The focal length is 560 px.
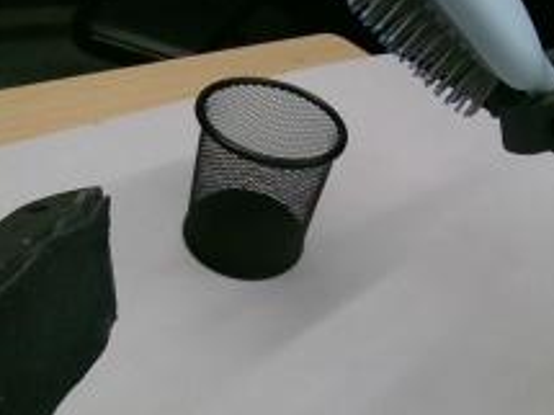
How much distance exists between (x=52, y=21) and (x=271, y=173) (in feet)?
5.971

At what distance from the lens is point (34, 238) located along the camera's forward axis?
7.9 centimetres

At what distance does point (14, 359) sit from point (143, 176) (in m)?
0.357

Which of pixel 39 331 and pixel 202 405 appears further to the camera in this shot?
pixel 202 405

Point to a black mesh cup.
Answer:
(266,179)

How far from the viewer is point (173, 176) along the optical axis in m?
0.427

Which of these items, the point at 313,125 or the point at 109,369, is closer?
the point at 109,369

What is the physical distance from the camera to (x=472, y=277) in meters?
0.410

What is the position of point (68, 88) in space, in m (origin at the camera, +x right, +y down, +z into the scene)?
(-0.185, -0.106, 0.521)

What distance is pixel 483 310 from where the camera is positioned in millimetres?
386

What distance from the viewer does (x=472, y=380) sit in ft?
1.107

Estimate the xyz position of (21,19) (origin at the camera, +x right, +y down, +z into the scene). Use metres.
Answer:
(-0.796, -0.592, 1.844)

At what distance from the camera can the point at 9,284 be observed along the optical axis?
0.070 m

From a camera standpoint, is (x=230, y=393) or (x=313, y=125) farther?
(x=313, y=125)

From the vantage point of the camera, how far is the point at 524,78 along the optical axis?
0.599 feet

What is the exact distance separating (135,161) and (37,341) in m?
0.367

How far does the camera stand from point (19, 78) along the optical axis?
160.5 centimetres

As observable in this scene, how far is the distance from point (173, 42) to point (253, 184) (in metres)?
0.817
